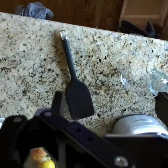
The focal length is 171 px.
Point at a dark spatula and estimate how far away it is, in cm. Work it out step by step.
Position in the image: (80, 100)
Endpoints: (60, 30), (84, 118)
Size in pixels = sqrt((84 - 60)**2 + (118 - 30)**2) = 91 px
Real size ~ 33.5 cm
Distance from the camera = focal length * real size / size in pixels = 171 * 33.5 / 91 = 63.0 cm
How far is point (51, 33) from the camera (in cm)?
55.9
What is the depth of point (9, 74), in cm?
58.6
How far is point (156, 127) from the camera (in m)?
0.635
